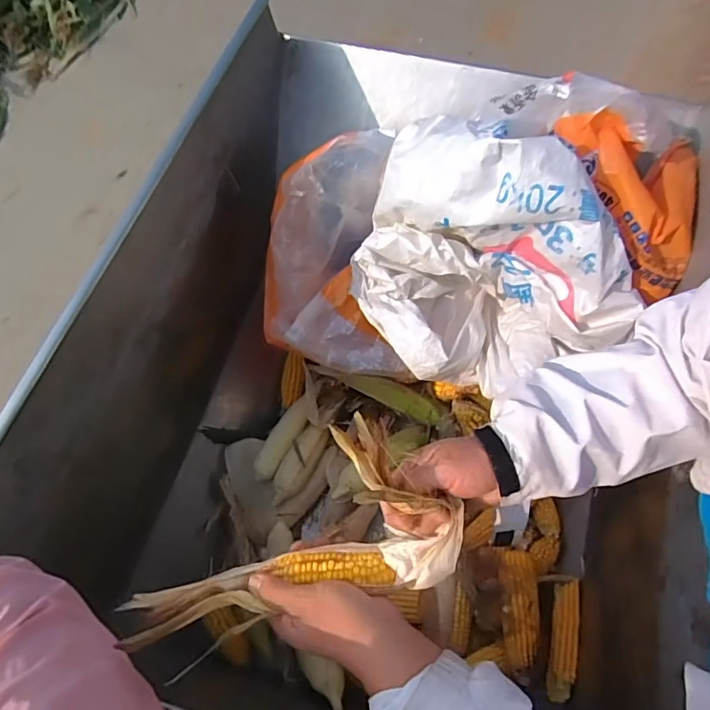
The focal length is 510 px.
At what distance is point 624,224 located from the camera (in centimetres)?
66.6

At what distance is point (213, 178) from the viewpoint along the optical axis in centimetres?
78.6

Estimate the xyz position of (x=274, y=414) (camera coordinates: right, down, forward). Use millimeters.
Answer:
(-163, 124, 1055)

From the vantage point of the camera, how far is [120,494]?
82.8 centimetres

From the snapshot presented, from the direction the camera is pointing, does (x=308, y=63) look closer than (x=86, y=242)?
Yes

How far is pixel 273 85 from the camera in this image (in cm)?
91.9

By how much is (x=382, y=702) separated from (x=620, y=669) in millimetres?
553

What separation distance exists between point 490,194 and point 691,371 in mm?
337

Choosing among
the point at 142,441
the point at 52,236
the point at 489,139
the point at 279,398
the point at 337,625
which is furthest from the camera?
the point at 52,236

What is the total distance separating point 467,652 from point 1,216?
2239 millimetres

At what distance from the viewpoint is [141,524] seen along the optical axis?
33.21 inches

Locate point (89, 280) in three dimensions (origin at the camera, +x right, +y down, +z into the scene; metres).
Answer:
(-0.300, -0.083, 0.605)

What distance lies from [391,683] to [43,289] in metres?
1.995

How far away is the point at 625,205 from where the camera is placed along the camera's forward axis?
25.86 inches

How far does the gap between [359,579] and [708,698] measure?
0.853 feet

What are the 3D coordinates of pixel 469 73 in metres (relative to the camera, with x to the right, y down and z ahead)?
(0.195, -0.472, 0.873)

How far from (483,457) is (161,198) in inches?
23.46

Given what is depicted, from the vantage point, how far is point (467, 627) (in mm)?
779

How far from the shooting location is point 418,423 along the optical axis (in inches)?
37.61

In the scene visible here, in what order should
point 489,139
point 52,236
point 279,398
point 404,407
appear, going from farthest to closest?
1. point 52,236
2. point 279,398
3. point 404,407
4. point 489,139

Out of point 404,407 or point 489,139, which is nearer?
point 489,139

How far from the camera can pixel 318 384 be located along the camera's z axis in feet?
3.300

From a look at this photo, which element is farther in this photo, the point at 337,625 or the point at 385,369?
the point at 385,369
